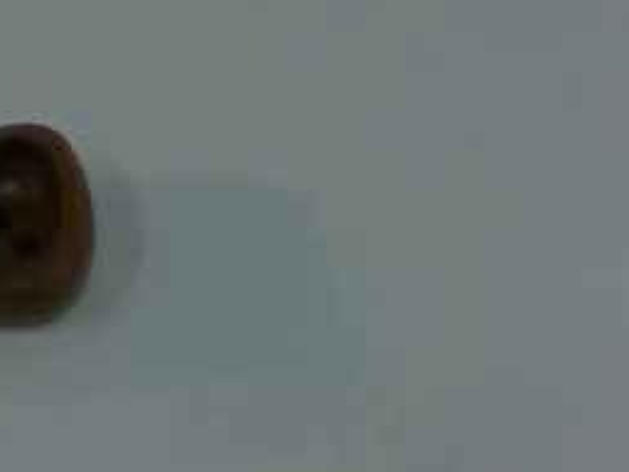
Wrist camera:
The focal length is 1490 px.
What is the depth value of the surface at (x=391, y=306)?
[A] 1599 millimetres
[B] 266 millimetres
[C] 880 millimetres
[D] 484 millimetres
[D]
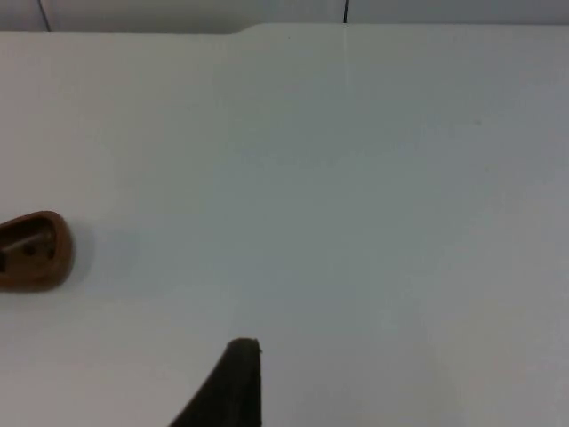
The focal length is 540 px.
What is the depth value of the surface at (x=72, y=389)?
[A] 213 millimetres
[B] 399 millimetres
[B]
